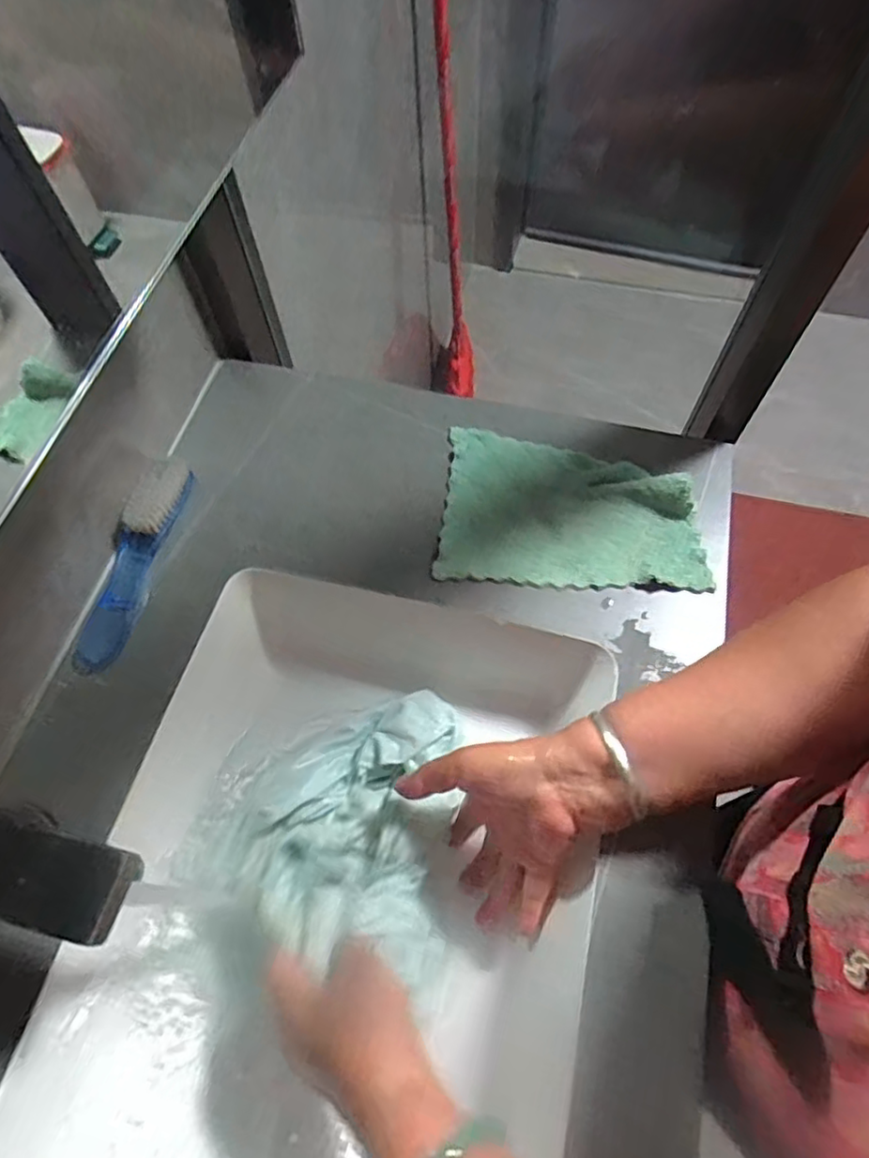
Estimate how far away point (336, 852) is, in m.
0.492
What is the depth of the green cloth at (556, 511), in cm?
54.7
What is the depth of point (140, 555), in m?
0.521
